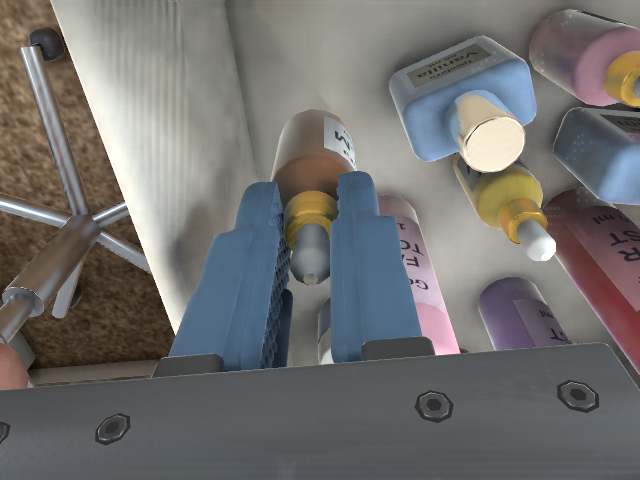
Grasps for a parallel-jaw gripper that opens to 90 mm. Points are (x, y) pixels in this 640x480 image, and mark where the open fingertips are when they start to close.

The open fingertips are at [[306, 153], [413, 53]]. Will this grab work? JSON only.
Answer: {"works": false, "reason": "misses"}

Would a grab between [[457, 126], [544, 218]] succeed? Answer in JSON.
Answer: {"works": false, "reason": "finger_hits_object"}

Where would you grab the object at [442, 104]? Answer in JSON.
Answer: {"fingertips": [[390, 136], [552, 72]]}

